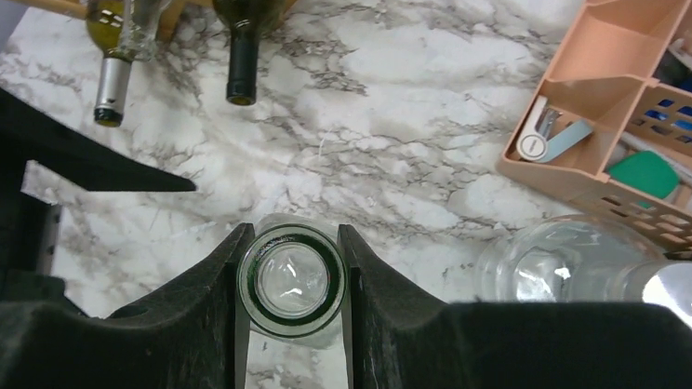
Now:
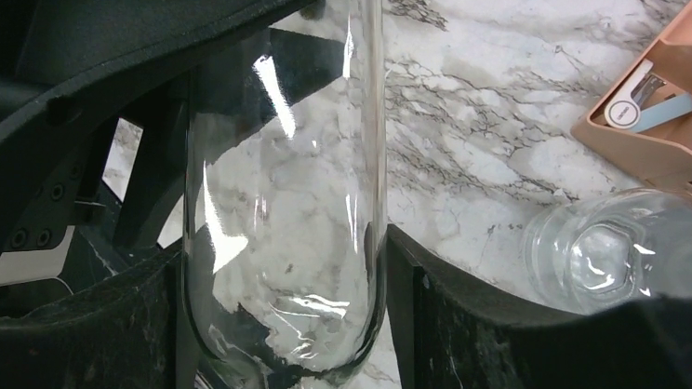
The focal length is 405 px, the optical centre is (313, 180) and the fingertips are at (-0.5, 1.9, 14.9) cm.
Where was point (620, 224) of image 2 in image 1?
[548, 250]
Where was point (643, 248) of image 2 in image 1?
[566, 274]
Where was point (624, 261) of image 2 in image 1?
[555, 283]
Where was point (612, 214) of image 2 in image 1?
[538, 242]
